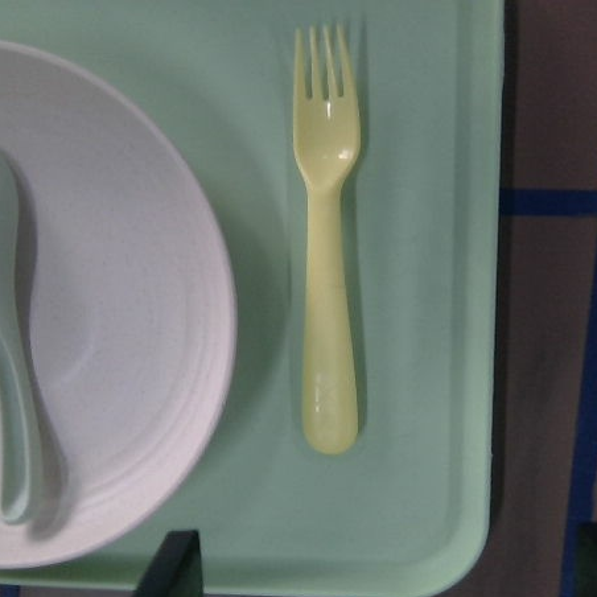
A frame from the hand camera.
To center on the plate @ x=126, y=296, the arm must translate left.
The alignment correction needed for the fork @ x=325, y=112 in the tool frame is 1.7 centimetres to the left and 12.5 centimetres up.
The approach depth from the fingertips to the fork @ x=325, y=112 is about 7.5 centimetres.
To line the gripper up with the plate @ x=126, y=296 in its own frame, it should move 9.5 centimetres to the left and 5.8 centimetres up.
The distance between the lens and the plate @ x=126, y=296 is 23.8 centimetres.
